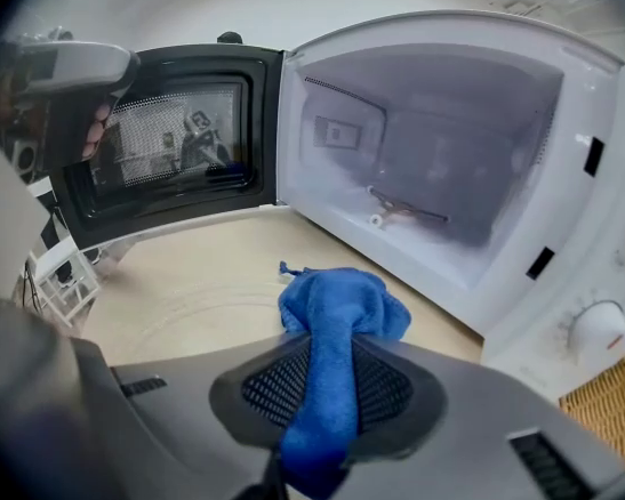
Prompt: Say the depth of the blue cloth located at (337, 305). Tell me briefly.
Response: Roughly 0.108 m from the viewpoint.

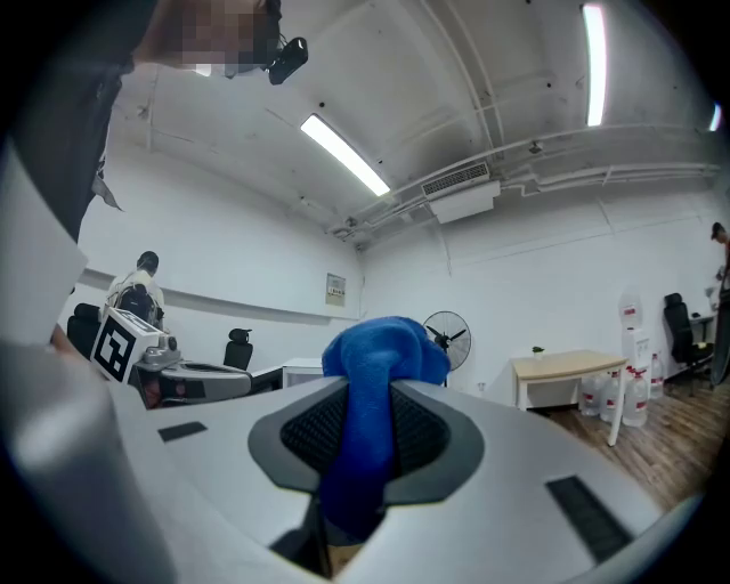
Prompt: Say the depth of point (250, 219). Tell me briefly.
Response: Roughly 1.979 m from the viewpoint.

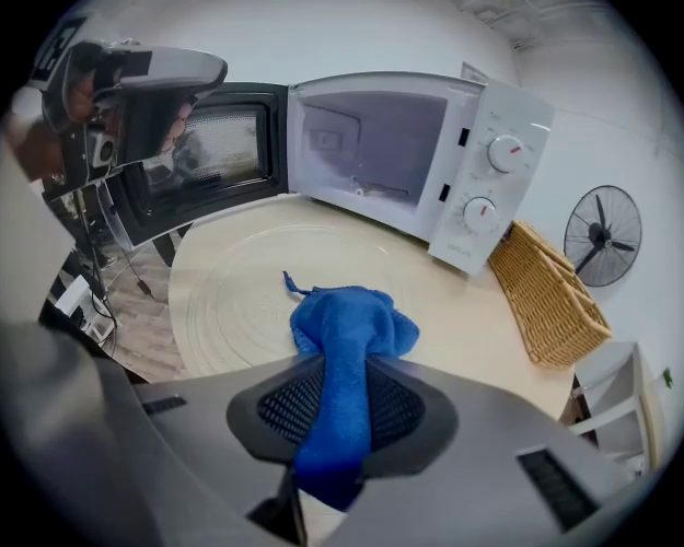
Prompt: Say the depth of point (384, 125). Tell me briefly.
Response: Roughly 0.371 m from the viewpoint.

